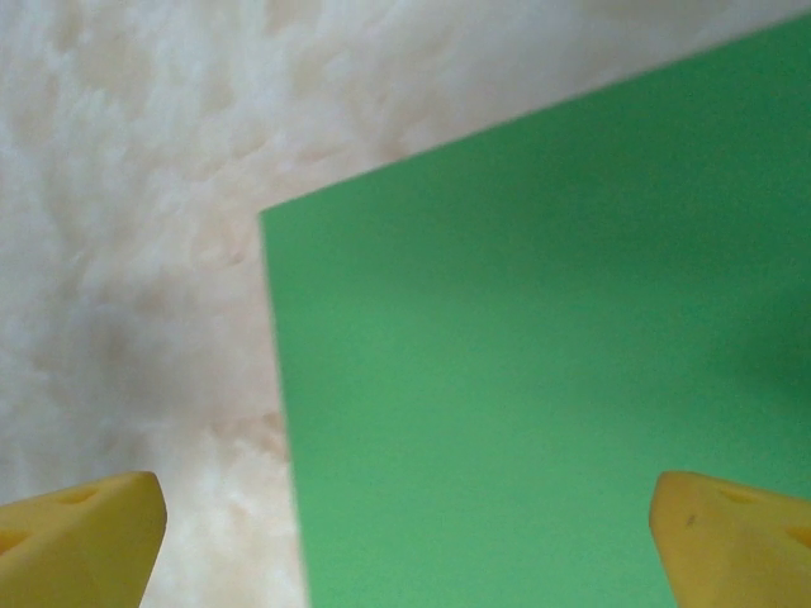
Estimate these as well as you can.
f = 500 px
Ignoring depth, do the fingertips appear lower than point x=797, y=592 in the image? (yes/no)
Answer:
No
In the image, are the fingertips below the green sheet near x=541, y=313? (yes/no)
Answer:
Yes
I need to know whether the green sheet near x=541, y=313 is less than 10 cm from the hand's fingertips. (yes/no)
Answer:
Yes
